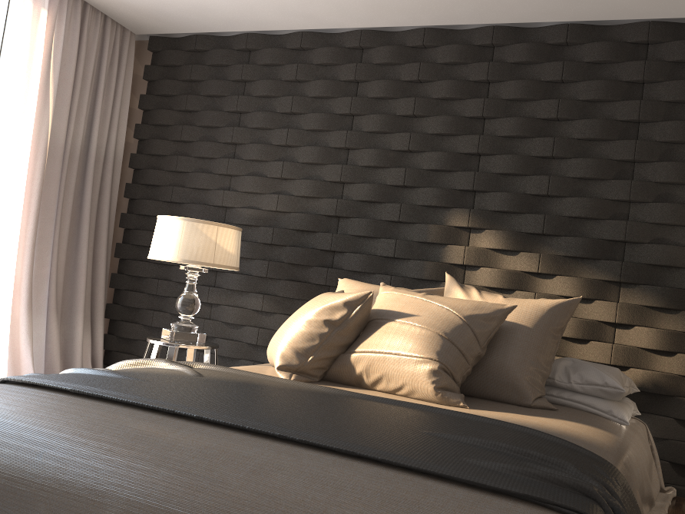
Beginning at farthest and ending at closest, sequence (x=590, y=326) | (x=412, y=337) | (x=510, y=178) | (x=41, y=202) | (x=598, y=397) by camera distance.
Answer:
1. (x=41, y=202)
2. (x=510, y=178)
3. (x=590, y=326)
4. (x=598, y=397)
5. (x=412, y=337)

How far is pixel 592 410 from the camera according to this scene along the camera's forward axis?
2.67 meters

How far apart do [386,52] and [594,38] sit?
116 cm

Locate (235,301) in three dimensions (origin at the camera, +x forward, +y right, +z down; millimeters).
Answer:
(4193, -637, 269)

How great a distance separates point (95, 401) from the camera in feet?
6.40

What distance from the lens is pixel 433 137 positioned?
12.1ft

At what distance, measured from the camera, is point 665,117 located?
3.10 metres

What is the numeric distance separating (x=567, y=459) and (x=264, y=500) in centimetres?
81

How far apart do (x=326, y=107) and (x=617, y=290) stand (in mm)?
1973

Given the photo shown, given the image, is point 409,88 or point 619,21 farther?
point 409,88

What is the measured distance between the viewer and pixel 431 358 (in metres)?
2.41

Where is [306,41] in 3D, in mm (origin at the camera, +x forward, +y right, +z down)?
(4121, -211, -1293)

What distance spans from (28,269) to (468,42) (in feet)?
8.99

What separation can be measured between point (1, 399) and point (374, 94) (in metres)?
2.55

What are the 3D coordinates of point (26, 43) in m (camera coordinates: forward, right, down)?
(4.00, -1.73, -1.18)

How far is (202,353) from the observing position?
13.8 ft

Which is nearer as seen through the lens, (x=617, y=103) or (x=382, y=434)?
(x=382, y=434)

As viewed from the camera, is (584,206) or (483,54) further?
(483,54)

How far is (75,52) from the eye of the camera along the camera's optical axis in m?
4.25

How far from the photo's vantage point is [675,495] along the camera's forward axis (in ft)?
9.29

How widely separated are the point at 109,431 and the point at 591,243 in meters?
2.35

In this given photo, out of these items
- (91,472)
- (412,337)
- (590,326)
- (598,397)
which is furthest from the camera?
(590,326)

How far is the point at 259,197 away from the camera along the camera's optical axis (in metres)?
4.19
